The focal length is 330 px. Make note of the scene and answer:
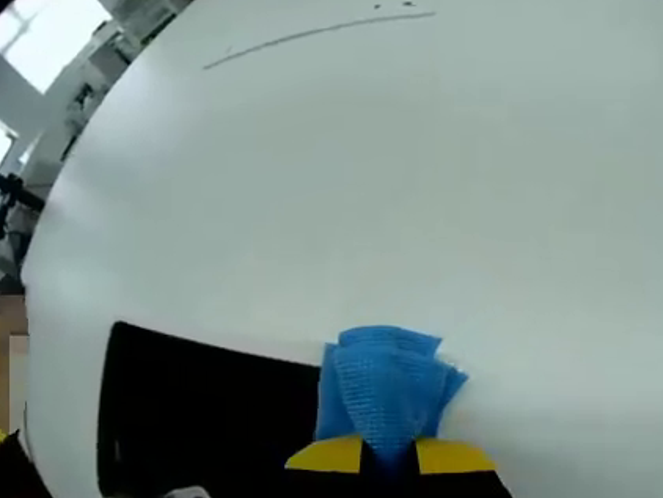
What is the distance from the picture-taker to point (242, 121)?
0.267 meters

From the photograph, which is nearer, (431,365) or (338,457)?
(338,457)

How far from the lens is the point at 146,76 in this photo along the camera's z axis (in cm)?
49.8

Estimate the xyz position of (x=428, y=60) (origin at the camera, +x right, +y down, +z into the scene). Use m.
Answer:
(0.069, -0.150, 0.222)

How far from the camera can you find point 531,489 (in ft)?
0.305

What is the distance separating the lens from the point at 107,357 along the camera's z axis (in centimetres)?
21.4

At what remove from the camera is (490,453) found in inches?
4.26

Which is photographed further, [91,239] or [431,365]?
[91,239]

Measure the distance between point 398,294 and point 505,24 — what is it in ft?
0.876

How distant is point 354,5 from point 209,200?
0.284 metres

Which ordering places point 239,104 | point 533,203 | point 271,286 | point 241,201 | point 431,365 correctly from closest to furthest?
point 431,365 → point 533,203 → point 271,286 → point 241,201 → point 239,104

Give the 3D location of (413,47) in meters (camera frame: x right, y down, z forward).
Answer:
(0.062, -0.171, 0.236)

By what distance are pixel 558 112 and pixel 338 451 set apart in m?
0.222

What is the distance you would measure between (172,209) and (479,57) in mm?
272

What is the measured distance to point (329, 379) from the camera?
4.38 inches

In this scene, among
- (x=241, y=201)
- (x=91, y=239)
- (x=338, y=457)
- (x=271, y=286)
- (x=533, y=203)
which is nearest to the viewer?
(x=338, y=457)

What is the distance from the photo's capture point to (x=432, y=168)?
0.177m

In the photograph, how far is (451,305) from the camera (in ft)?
0.467

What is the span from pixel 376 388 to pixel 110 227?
32.7 centimetres

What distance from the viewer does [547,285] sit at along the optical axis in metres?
0.129

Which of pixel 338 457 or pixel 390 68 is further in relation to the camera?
pixel 390 68

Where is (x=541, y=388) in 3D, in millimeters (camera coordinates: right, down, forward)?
(89, 58, 111)

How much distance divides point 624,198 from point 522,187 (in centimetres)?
6.3
